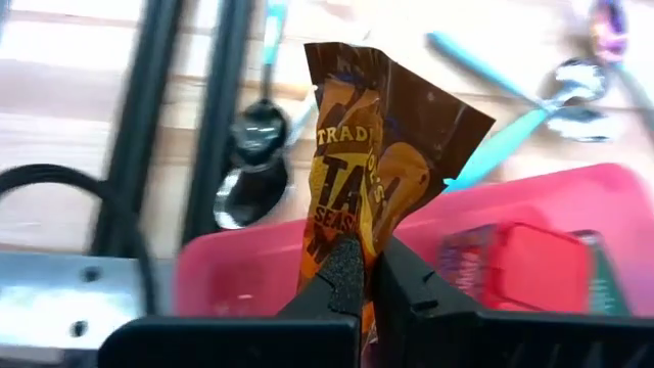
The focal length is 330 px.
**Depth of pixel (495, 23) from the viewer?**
Depth: 28.0 cm.

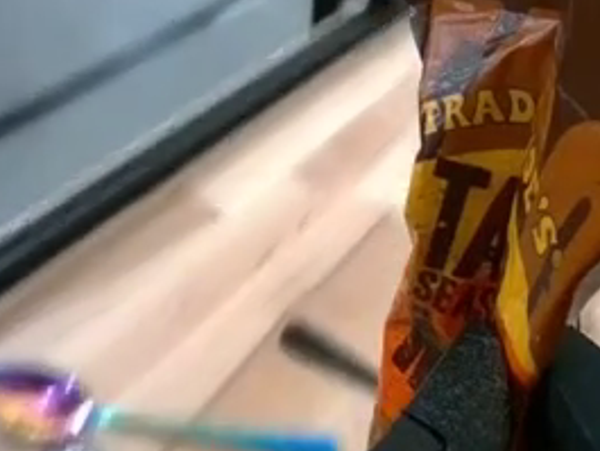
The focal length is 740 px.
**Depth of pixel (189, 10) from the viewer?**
Depth: 225.9 cm.

